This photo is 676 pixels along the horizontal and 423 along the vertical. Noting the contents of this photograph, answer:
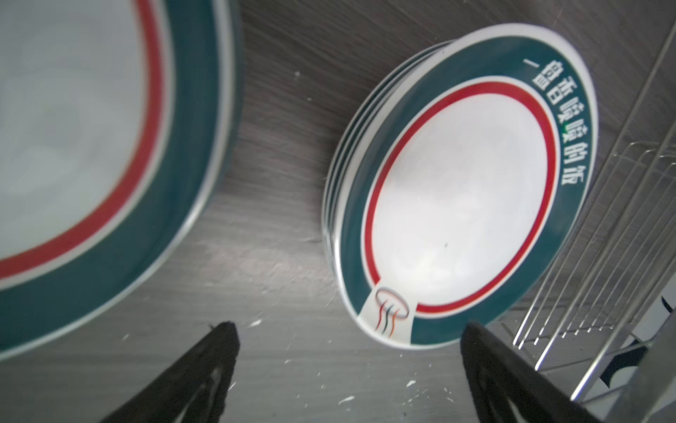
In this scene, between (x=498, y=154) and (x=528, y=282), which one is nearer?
(x=498, y=154)

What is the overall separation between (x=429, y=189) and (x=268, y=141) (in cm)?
9.6

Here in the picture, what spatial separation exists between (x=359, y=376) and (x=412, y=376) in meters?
0.068

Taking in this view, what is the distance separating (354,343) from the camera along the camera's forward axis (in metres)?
0.209

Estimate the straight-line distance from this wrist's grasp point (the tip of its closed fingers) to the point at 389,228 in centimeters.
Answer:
6.3

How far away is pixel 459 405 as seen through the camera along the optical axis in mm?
315

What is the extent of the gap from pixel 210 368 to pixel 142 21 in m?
0.111

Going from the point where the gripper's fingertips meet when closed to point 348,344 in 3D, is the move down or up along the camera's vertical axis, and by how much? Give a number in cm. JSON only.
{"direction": "down", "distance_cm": 6.6}

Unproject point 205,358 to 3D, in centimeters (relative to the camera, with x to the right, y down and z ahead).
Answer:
(-5.0, 5.1, 8.3)

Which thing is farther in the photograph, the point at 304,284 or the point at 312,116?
the point at 304,284

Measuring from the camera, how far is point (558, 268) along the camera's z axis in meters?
0.286

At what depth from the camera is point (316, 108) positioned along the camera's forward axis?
13.4 cm

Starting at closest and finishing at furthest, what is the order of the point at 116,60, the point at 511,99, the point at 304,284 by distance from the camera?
the point at 116,60, the point at 511,99, the point at 304,284

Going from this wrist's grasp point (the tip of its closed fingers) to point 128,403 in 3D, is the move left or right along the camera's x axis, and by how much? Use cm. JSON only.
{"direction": "left", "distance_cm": 5.7}

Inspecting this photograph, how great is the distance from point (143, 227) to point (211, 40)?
6.7cm

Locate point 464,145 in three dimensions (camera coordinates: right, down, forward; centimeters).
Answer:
(6.8, -3.0, 13.6)

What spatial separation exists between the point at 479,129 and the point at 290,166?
0.110m

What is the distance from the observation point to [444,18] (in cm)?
14.2

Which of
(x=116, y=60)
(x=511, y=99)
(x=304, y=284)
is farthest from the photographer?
(x=304, y=284)

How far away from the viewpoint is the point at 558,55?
118 mm

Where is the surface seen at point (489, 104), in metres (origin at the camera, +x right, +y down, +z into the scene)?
(0.077, -0.049, 0.128)

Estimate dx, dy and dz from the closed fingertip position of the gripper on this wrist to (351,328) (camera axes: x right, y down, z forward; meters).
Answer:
(0.005, 0.050, 0.108)

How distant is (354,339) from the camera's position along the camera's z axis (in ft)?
0.680

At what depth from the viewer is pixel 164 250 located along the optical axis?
3.37 inches

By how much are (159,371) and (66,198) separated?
0.420 ft

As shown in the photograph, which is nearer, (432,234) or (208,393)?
(208,393)

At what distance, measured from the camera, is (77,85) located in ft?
0.256
